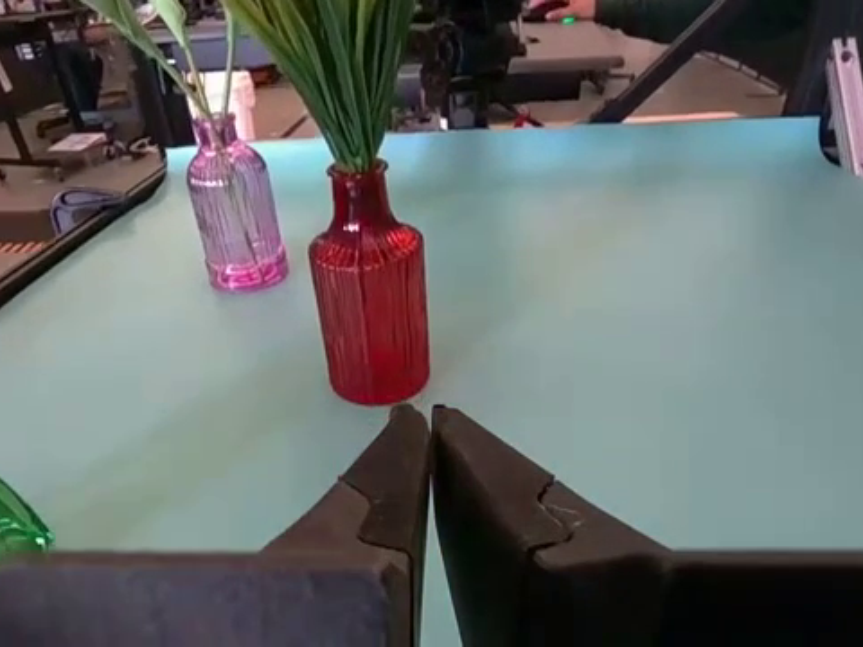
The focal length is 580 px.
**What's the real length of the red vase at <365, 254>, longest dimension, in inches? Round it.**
5

